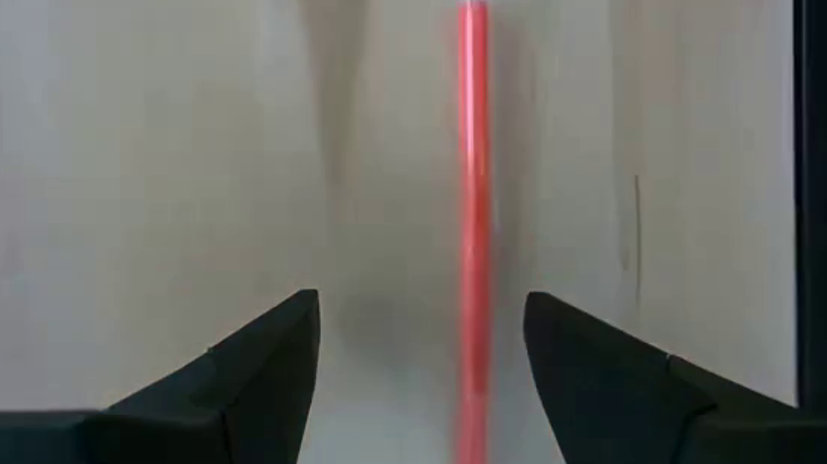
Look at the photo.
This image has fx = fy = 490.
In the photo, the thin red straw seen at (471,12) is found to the right of the gripper.
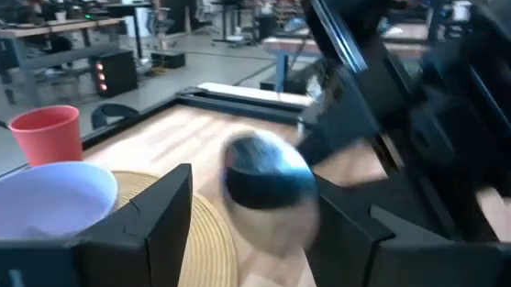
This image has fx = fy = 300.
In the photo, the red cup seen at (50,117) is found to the left of the gripper.
